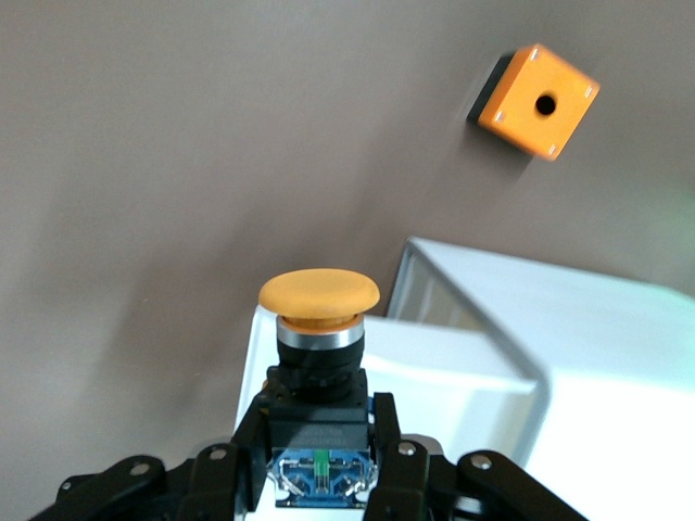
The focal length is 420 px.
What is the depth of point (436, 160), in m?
0.448
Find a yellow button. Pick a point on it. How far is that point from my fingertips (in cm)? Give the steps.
Where the fingertips would meet: pixel (322, 415), depth ≈ 16.4 cm
Yellow button: pixel (324, 297), depth ≈ 13.3 cm
Ahead = object depth − fingertip depth = 13.3 − 16.4 = -3.1 cm
Right of the fingertips ≈ 0.3 cm
Down from the fingertips ≈ -4.8 cm
Straight-line distance = √(ahead² + right² + down²) = √((-3.1)² + 0.3² + (-4.8)²) = 5.7 cm
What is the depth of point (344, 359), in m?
0.136
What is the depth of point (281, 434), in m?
0.136
